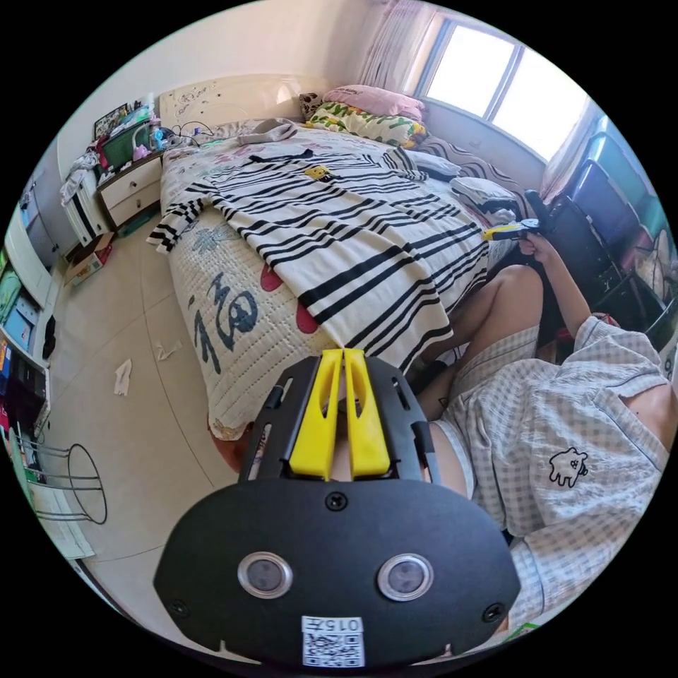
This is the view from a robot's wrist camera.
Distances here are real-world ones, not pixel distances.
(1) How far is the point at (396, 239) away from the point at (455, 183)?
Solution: Just about 607 millimetres.
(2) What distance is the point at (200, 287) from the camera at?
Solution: I'd say 213 millimetres.
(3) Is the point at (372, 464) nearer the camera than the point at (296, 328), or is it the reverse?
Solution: That's the point at (372, 464).
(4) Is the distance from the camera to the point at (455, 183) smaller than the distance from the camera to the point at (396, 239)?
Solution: No
